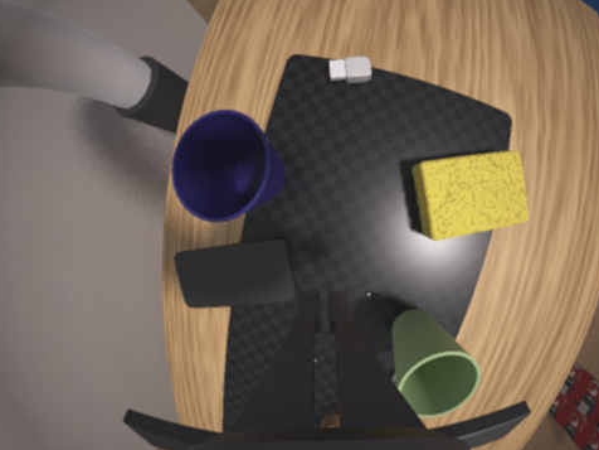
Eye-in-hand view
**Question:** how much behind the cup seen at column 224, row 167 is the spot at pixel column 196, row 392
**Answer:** The spot at pixel column 196, row 392 sits 2.8 inches further back.

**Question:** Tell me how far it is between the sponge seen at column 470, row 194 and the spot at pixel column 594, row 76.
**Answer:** The distance is about 13.9 inches.

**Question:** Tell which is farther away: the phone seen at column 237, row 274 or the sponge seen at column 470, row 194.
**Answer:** The phone sits farther back.

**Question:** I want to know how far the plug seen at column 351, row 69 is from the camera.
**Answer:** About 9.5 inches from the camera.

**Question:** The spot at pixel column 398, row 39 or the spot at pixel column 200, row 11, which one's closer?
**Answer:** The spot at pixel column 398, row 39, by the look of it.

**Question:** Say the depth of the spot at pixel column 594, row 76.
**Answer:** The camera is 7.0 inches from the spot at pixel column 594, row 76.

